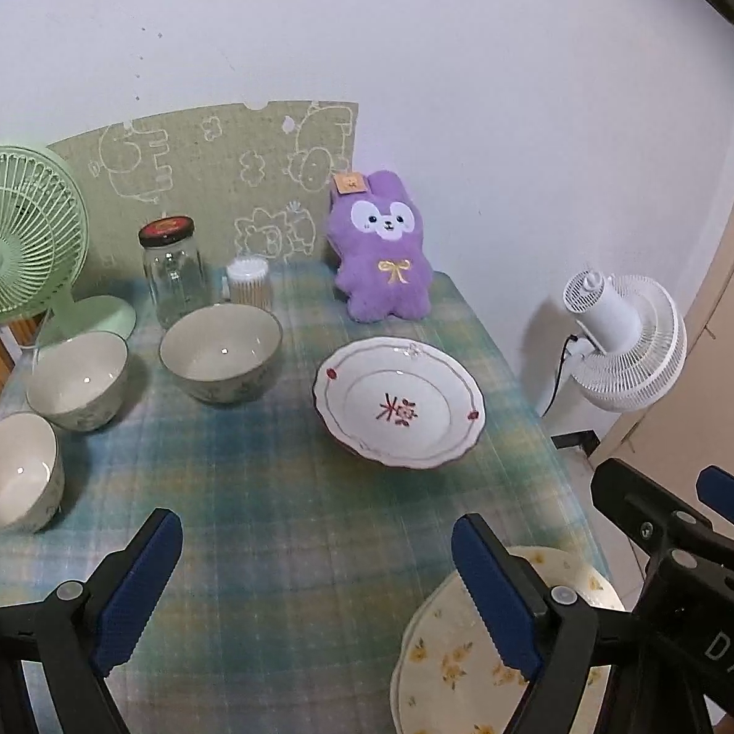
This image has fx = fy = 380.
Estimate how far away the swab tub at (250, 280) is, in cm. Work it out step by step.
True size: about 5.3 cm
Edge pixels: (227, 284), (269, 282)
Apparent size = sqrt((269 - 227)^2 + (284 - 282)^2) = 42 px
Distance = focal length * true size / apparent size = 380 * 5.3 / 42 = 48.0 cm
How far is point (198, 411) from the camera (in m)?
0.39
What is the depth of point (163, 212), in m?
0.48
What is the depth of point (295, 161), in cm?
45.7
